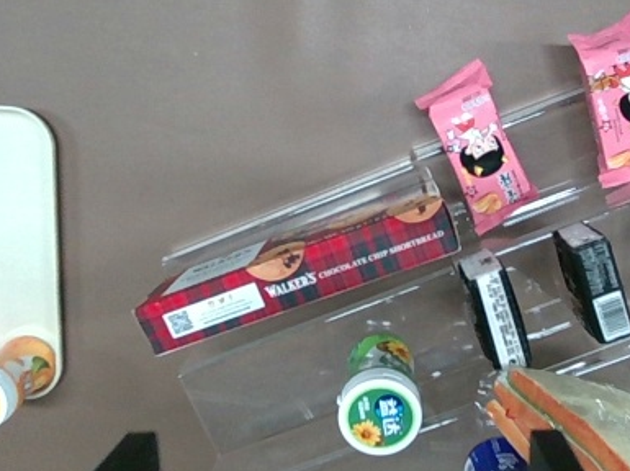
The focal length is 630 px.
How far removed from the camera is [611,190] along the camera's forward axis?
1.714ft

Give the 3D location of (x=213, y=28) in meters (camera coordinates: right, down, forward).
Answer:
(-0.084, -0.174, 0.537)

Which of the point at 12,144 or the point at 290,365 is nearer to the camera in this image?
the point at 290,365

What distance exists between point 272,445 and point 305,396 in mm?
47

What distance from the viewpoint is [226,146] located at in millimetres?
557

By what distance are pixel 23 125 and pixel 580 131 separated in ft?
1.57

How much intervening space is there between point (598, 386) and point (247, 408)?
284 millimetres

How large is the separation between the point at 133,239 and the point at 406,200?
25.6cm

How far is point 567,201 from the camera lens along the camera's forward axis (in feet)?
1.73

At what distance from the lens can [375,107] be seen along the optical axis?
1.752 feet

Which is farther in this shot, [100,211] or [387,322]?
[100,211]

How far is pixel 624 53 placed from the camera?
17.21 inches

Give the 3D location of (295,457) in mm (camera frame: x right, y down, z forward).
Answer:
(-14, 171, 495)

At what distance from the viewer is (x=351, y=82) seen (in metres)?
0.53

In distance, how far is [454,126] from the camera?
1.520 feet

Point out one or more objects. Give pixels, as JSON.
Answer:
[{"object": "clear-wrapped triangle sandwich", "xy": [599, 432]}]

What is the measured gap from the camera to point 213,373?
532mm

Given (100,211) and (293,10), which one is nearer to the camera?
(293,10)
